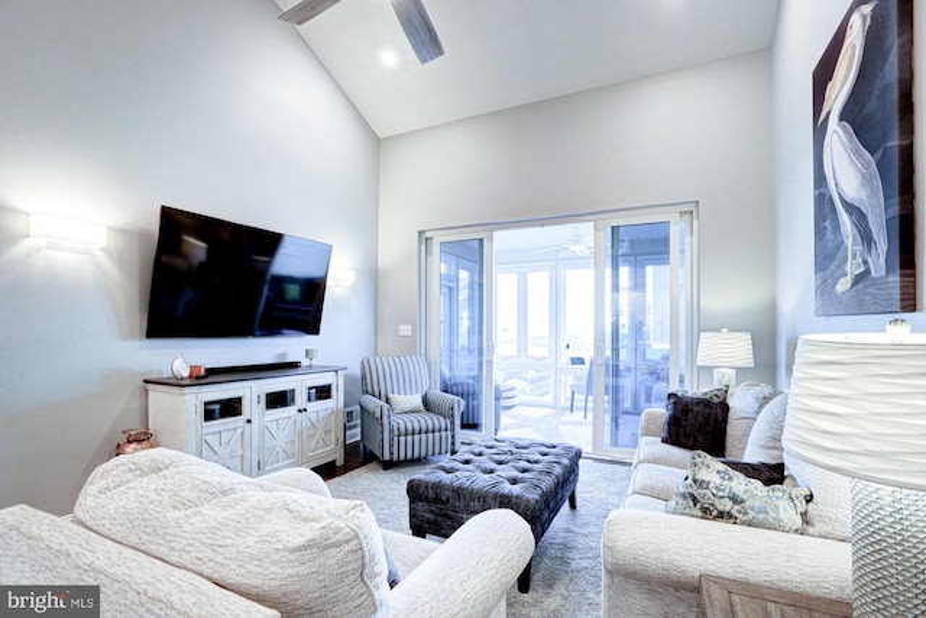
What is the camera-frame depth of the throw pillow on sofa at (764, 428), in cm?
210.9
